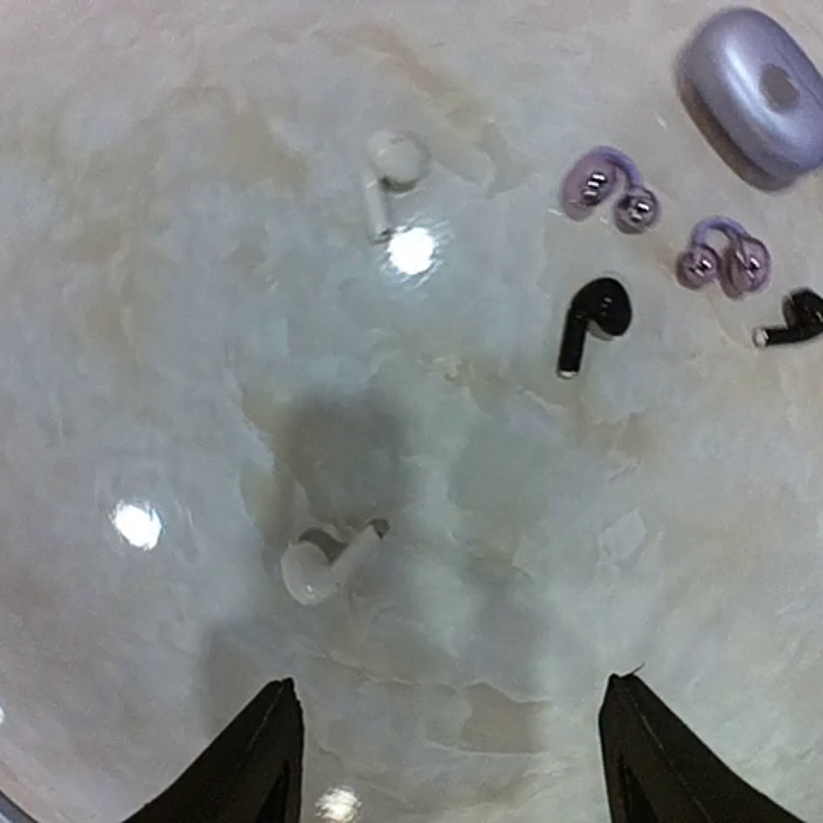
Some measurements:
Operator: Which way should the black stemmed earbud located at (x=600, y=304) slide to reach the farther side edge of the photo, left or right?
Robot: Left
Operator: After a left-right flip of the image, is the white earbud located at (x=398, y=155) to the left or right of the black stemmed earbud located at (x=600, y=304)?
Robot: Right
